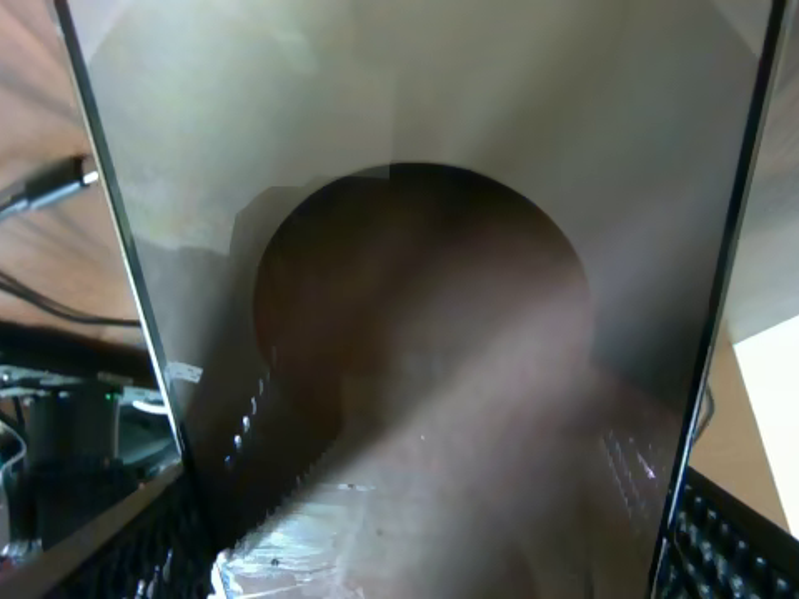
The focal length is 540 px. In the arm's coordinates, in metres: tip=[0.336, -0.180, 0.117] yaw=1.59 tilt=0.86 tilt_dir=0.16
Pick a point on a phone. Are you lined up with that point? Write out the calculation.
Phone: pixel (443, 335)
Spot straight below the gripper: (440, 491)
Offset right in the image ≈ 0.004 m
Offset up in the image ≈ 0.027 m
Image right, in the arm's axes = (cos(yaw), sin(yaw)) = (cos(1.59), sin(1.59)) = (-0.019, 1.000)
Image up, in the arm's axes = (-sin(yaw), cos(yaw)) = (-1.000, -0.019)
Move = offset right * image right + offset up * image up = 0.004 * (-0.019, 1.000) + 0.027 * (-1.000, -0.019) = (-0.027, 0.003) m
New position = tip + move = (0.336, -0.180) + (-0.027, 0.003) = (0.309, -0.177) m
Length of the move = sqrt((-0.027)^2 + 0.003^2) = 0.027 m
Lined up (within 0.02 m)? 0.027 >= 0.02, so no
